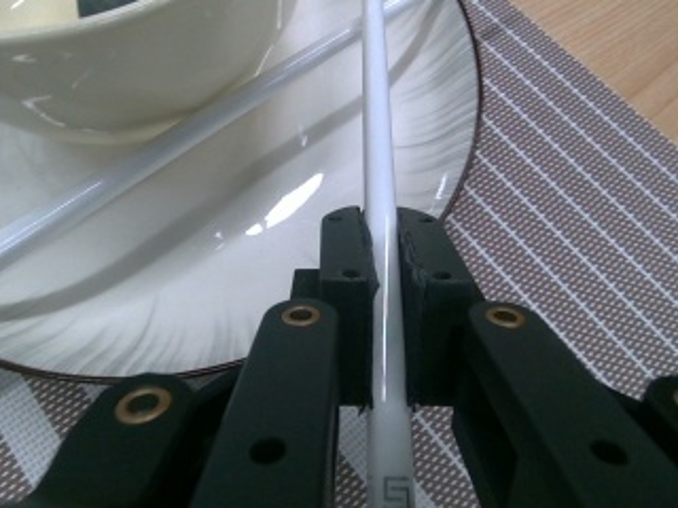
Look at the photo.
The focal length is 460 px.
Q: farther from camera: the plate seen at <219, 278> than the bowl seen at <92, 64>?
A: Yes
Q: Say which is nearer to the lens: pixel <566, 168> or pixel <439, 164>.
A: Pixel <439, 164> sits closer.
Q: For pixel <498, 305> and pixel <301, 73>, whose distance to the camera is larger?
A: Pixel <301, 73> sits farther back.
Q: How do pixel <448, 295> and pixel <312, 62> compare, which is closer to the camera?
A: I'd say pixel <448, 295>.
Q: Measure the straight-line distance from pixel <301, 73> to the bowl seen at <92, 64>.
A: They're about 8.3 centimeters apart.
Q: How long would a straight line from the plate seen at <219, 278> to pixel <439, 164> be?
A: Just about 7.2 centimeters.
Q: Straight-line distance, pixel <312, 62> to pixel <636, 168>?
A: Straight line: 12.2 centimeters.
